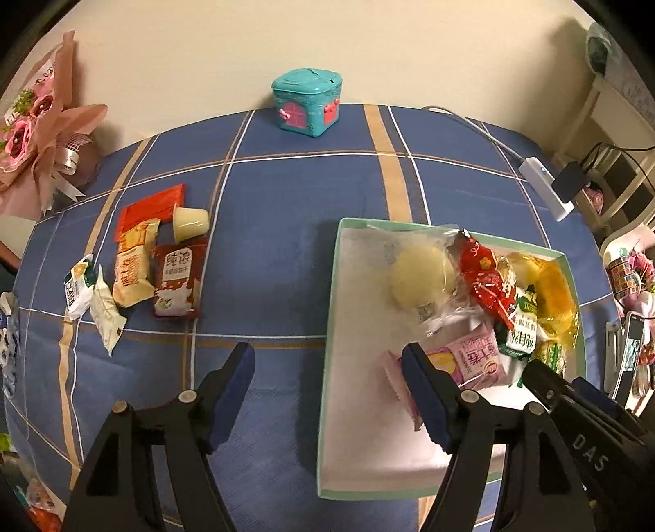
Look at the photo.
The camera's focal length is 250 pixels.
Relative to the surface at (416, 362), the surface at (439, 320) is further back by 0.098 meters.
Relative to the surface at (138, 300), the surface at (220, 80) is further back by 0.092 meters.
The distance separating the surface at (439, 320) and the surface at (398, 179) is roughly 0.171 meters.
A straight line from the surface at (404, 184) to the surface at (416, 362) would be 0.233 meters long.
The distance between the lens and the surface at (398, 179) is 0.272 meters.
